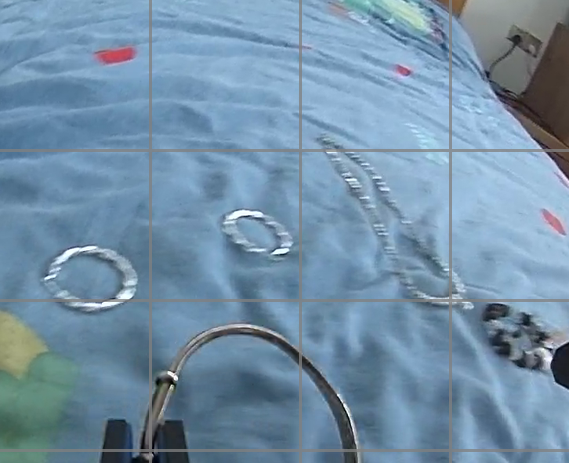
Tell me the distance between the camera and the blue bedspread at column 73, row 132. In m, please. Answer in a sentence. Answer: The camera is 0.288 meters from the blue bedspread at column 73, row 132.
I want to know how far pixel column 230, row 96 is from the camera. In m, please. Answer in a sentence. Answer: Pixel column 230, row 96 sits about 0.414 meters away.
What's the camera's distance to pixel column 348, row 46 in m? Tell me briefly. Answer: About 0.787 meters from the camera.
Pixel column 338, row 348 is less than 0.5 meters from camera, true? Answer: yes
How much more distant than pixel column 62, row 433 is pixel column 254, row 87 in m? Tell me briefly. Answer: Roughly 0.294 meters.
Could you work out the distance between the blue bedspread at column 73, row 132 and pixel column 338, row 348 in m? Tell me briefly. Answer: Around 0.211 meters, point to point.
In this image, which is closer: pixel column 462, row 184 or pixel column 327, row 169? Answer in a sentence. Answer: Pixel column 327, row 169 sits closer.
